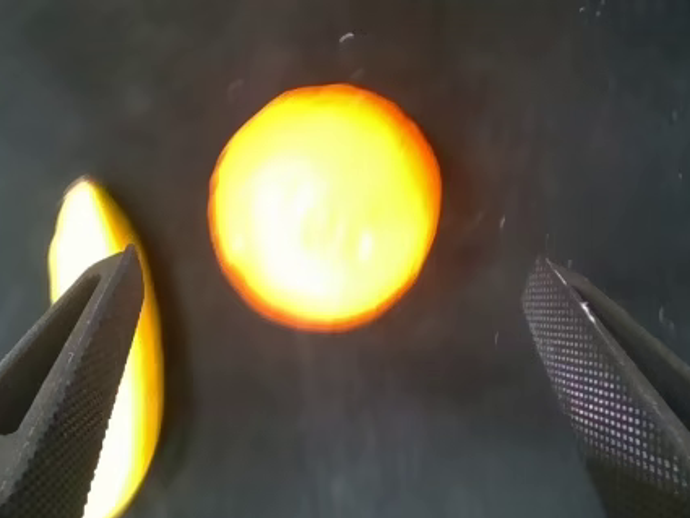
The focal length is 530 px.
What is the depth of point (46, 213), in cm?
21.9
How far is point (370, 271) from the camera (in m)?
0.151
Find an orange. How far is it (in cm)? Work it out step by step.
Position in the image: (323, 208)
Opposite edges: (243, 126), (405, 288)
Span in the image = √((405 − 243)² + (288 − 126)²) = 229 px
True span ≈ 6.7 cm
Depth = focal length × true span / span in the image = 530 × 6.7 / 229 = 15.5 cm
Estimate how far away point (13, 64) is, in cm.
19.4
